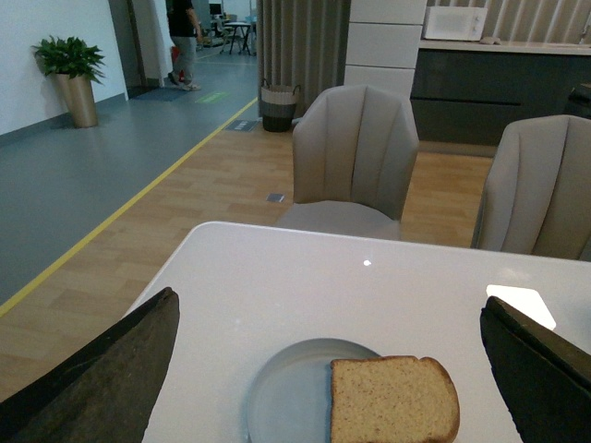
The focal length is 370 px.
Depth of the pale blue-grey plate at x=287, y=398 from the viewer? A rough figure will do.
45 centimeters

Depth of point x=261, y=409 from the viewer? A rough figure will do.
44 centimeters

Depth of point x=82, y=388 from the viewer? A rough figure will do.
6 centimeters

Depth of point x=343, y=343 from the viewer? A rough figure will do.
50 centimeters

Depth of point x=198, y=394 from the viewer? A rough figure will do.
46 centimeters

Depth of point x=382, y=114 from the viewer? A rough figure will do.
117 centimeters

